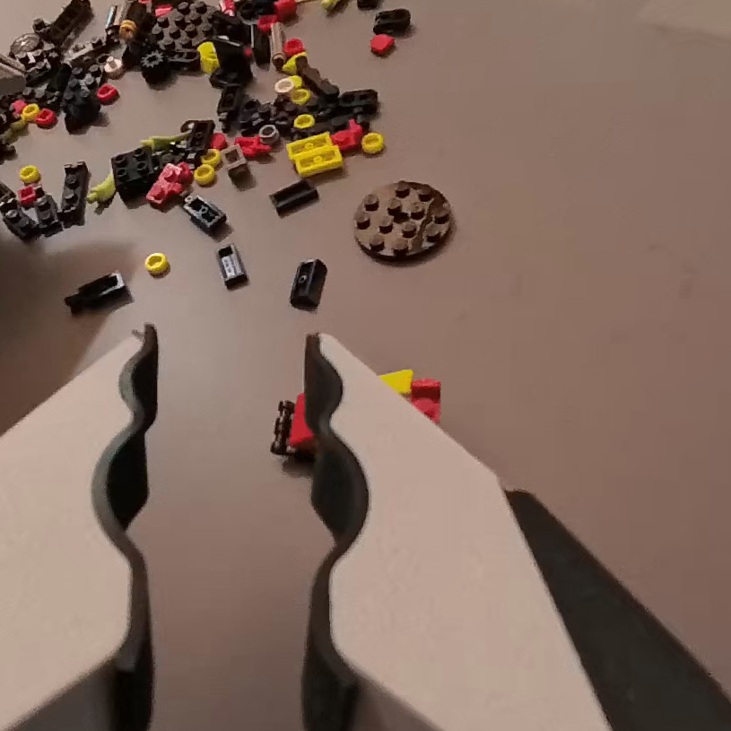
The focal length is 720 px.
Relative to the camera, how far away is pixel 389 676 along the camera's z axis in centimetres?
6.9

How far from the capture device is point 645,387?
21.4cm

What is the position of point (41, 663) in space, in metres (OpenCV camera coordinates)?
(-0.032, 0.029, 0.064)

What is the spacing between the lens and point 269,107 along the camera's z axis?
283 millimetres

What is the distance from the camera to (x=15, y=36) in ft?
1.110

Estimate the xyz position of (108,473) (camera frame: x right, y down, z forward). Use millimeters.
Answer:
(-35, 15, 91)

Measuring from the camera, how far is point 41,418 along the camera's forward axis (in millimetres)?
98

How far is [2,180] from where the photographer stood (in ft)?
0.939

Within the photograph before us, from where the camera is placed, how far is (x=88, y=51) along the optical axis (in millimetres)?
311

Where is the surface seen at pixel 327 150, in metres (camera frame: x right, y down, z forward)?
(-0.017, -0.077, 0.266)

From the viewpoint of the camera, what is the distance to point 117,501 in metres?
0.095

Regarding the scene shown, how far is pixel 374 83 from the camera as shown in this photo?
0.951ft
